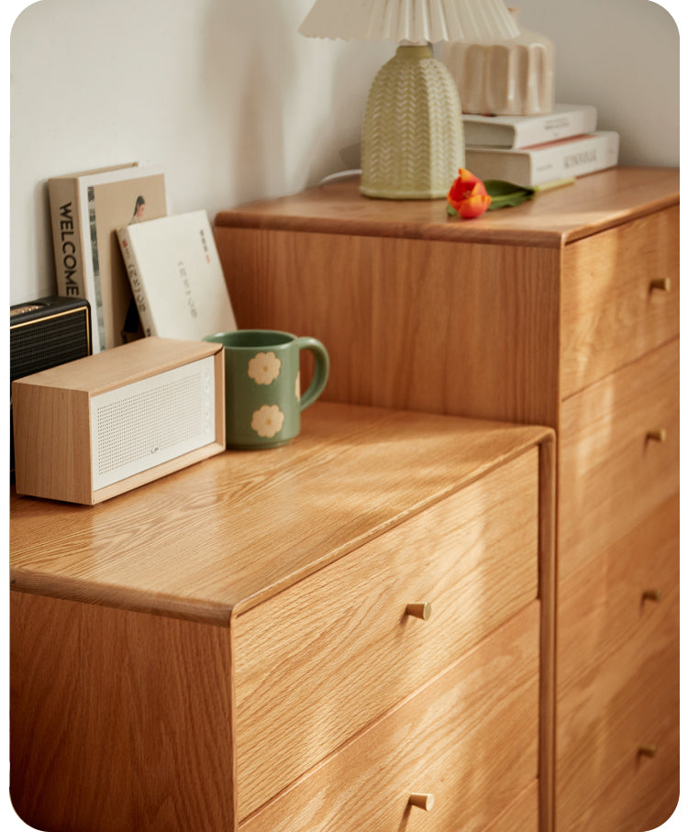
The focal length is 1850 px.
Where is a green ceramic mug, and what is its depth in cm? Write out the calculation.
Position in the image: (267, 385)
Edges: (256, 448), (276, 330)
Size in the image = √((276 - 256)² + (448 - 330)²) = 120 px
Actual size ≈ 10.9 cm
Distance = focal length · actual size / size in the image = 1850 · 10.9 / 120 = 168.0 cm
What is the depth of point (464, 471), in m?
1.642
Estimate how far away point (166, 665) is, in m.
1.404
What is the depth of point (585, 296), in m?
1.818
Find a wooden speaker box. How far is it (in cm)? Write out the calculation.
Position in the image: (118, 418)
Edges: (16, 457), (223, 380)
Size in the image = √((223 - 16)² + (457 - 380)²) = 221 px
Actual size ≈ 18.8 cm
Distance = focal length · actual size / size in the image = 1850 · 18.8 / 221 = 157.4 cm
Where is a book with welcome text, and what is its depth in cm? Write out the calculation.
Position in the image: (99, 243)
Edges: (94, 351), (106, 168)
Size in the image = √((106 - 94)² + (351 - 168)²) = 183 px
Actual size ≈ 17.1 cm
Distance = focal length · actual size / size in the image = 1850 · 17.1 / 183 = 172.9 cm
